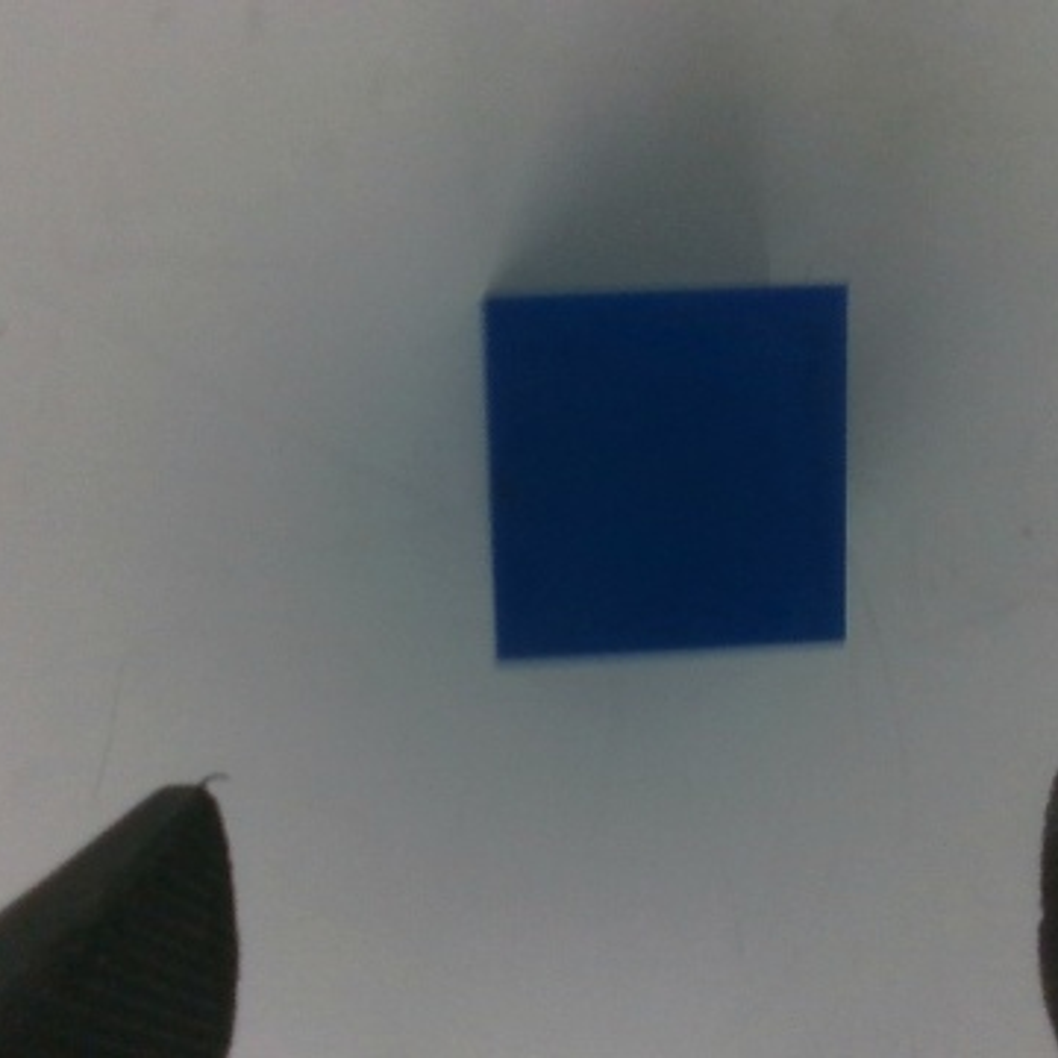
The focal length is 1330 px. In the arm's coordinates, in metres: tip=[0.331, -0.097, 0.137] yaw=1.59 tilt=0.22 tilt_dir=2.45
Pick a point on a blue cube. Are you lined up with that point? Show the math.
Blue cube: at (668, 474)
Where the gripper would land: (546, 646)
Offset right in the picture ≈ 0.017 m
Offset up in the picture ≈ 0.024 m
Picture right, in the arm's axes = (cos(yaw), sin(yaw)) = (cos(1.59), sin(1.59)) = (-0.019, 1.000)
Picture up, in the arm's axes = (-sin(yaw), cos(yaw)) = (-1.000, -0.019)
Move = offset right × picture right + offset up × picture up = 0.017 × (-0.019, 1.000) + 0.024 × (-1.000, -0.019) = (-0.024, 0.017) m
Target = tip + move = (0.331, -0.097) + (-0.024, 0.017) = (0.307, -0.080) m
Length of the move = √((-0.024)² + 0.017²) = 0.029 m
Lined up (within 0.02 m)? 0.029 ≥ 0.02, so no
